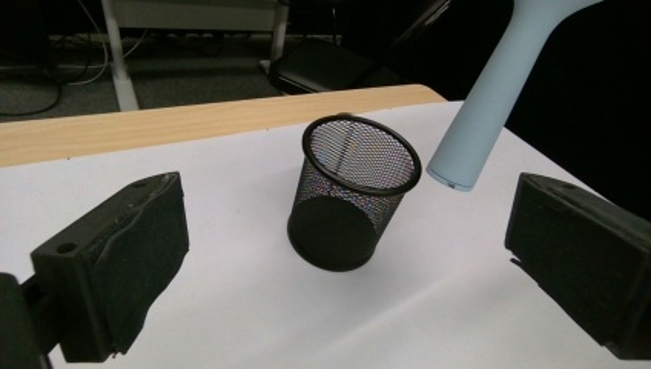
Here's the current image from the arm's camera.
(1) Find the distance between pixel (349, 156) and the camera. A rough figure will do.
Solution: It's roughly 12 inches from the lens.
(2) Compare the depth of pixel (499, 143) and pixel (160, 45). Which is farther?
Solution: That would be pixel (160, 45).
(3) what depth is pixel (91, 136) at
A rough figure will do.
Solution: The depth is 14 inches.
